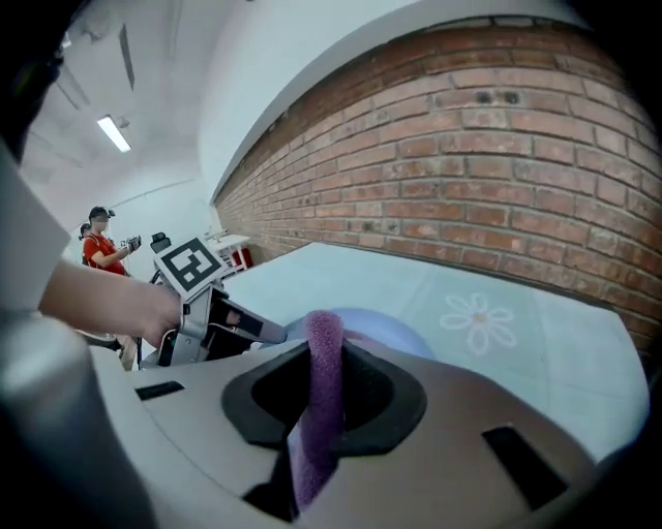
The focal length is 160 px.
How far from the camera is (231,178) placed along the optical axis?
1509 mm

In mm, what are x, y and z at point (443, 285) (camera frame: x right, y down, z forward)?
(255, 53, 306)

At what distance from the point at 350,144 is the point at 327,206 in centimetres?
26.5

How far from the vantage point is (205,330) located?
0.125 m

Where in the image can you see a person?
(98, 243)

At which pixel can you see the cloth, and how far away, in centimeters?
(323, 383), 7.5 centimeters

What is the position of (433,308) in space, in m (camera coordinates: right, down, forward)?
(0.197, 0.088, 0.259)

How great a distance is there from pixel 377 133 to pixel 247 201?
52.56 inches

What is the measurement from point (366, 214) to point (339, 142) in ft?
0.936

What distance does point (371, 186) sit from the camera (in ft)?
1.572

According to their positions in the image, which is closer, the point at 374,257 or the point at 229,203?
the point at 374,257

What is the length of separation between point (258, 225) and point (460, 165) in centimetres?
143.4

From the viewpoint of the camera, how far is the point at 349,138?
0.457 meters

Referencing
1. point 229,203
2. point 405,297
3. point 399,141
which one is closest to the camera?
point 405,297

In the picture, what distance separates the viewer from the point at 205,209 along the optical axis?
2906mm

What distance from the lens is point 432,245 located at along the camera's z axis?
1.340 feet

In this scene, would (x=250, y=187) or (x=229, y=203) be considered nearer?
(x=250, y=187)

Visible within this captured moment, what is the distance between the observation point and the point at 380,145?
40.2 centimetres

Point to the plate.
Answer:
(392, 334)

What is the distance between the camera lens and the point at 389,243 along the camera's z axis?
1.680 feet
